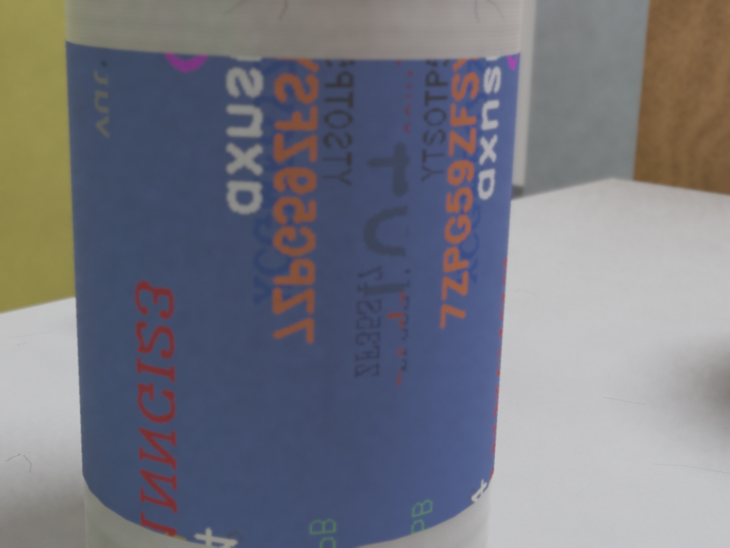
Is distance camera to the spot at pixel (507,106) smaller than 0.2 m?
Answer: yes
checking depth order, the spot at pixel (21,521) or the spot at pixel (343,149) nearer the camera?
Answer: the spot at pixel (343,149)
Work out whether the spot at pixel (537,16) or the spot at pixel (221,85) is the more distant one.
Answer: the spot at pixel (537,16)
i need the depth for the spot at pixel (202,68)
Answer: 0.124 m
Give me the range from the camera to the spot at pixel (363,199).
Answer: 0.128 m
